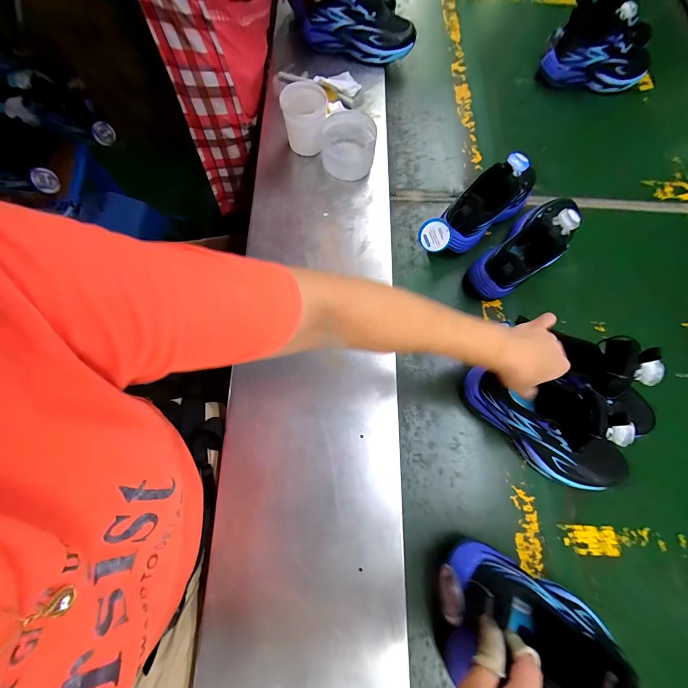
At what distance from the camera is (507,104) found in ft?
2.143

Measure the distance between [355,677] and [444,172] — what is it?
2.525ft

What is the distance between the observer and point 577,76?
25.41 inches

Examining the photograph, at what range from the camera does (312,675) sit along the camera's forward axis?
0.342m

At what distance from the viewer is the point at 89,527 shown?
17.6 centimetres

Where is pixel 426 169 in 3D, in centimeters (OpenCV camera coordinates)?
(16.0, -33.9, 58.9)

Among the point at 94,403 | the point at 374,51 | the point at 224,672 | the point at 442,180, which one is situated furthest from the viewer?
the point at 374,51

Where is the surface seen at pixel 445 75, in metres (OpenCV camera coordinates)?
(0.222, -0.587, 0.663)

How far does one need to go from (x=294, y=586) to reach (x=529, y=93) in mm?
1015

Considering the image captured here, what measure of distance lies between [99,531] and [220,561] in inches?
10.16

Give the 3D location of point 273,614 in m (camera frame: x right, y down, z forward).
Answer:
(-0.085, 0.326, 0.366)

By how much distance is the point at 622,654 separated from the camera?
27.2cm

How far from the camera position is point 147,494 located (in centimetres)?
20.3

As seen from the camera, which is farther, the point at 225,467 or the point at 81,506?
the point at 225,467

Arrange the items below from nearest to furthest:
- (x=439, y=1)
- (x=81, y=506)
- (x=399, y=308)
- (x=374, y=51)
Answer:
(x=81, y=506), (x=399, y=308), (x=374, y=51), (x=439, y=1)

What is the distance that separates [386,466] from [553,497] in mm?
239

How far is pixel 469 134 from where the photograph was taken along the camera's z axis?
623mm

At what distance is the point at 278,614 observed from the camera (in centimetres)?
36.5

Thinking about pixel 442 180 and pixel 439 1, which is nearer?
pixel 442 180

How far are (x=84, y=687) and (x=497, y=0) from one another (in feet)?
4.277

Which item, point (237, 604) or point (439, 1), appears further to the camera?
point (439, 1)

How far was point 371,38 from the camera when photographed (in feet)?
2.075

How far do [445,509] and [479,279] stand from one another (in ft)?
1.149
